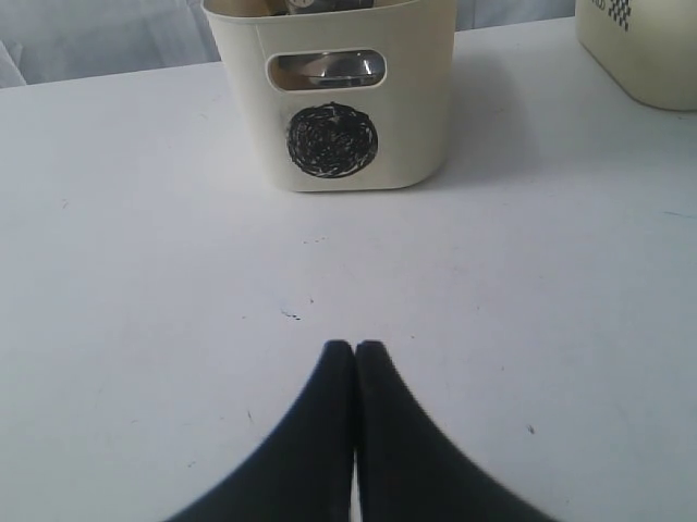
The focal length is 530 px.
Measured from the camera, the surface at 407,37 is 33.5 cm away.
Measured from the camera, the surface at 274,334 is 32.2 cm away.
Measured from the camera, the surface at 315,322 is 32.5 cm away.
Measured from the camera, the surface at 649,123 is 46.1 cm away.
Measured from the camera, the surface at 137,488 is 25.5 cm away.
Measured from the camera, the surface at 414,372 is 28.8 cm away.
